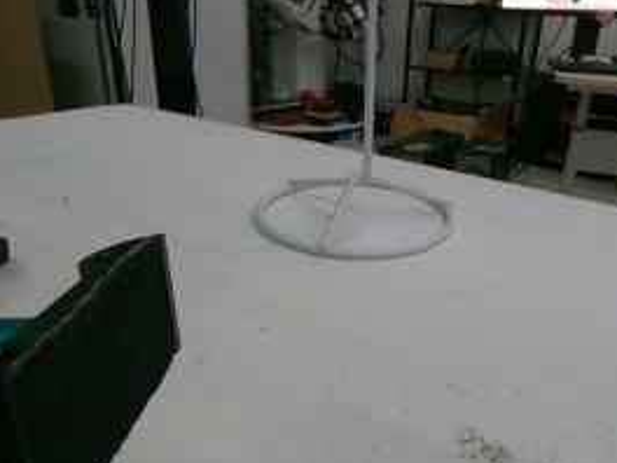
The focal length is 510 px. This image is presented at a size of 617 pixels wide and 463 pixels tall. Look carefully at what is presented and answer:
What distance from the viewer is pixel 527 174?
263.3 centimetres

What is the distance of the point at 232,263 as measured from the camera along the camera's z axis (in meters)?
0.29

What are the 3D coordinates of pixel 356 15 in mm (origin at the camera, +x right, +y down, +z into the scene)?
(292, -1298, 3034)

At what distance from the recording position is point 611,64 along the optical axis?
1381 millimetres

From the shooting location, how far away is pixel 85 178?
0.42 meters

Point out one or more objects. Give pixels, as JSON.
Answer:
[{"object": "white wire stand", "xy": [351, 220]}]

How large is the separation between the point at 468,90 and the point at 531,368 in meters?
3.17

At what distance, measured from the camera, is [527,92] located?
2.78 meters

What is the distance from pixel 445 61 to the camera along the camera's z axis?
120.84 inches

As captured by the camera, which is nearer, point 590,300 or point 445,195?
point 590,300

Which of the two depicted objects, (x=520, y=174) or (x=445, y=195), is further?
(x=520, y=174)

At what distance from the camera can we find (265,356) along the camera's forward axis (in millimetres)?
213

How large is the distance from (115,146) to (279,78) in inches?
118.31

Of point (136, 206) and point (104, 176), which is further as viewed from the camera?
point (104, 176)

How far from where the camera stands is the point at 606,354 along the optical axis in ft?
0.68

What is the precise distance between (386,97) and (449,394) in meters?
3.61

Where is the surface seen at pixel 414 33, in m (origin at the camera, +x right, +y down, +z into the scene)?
(0.721, -1.335, 3.374)

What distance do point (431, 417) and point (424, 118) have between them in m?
2.68
